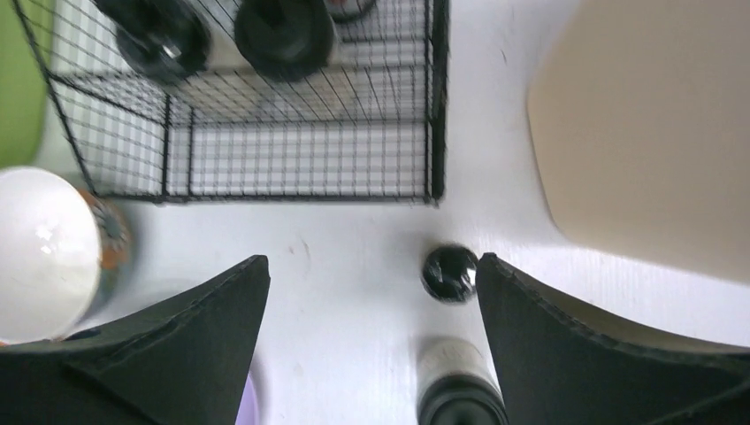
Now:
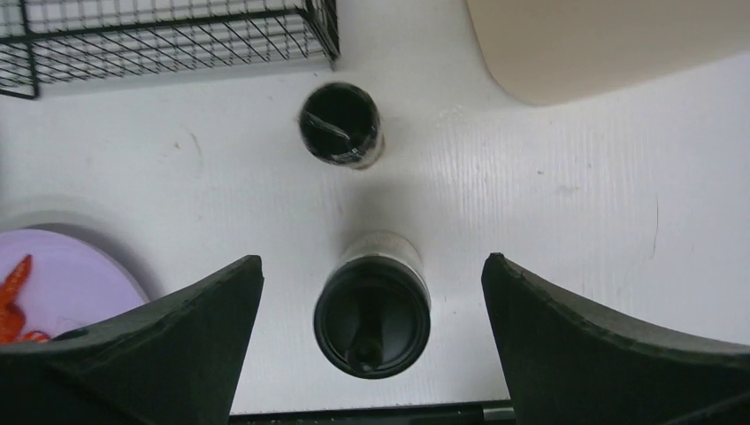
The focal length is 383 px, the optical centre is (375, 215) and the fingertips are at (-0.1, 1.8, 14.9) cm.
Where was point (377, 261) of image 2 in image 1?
[461, 380]
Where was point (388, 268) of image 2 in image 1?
[472, 386]
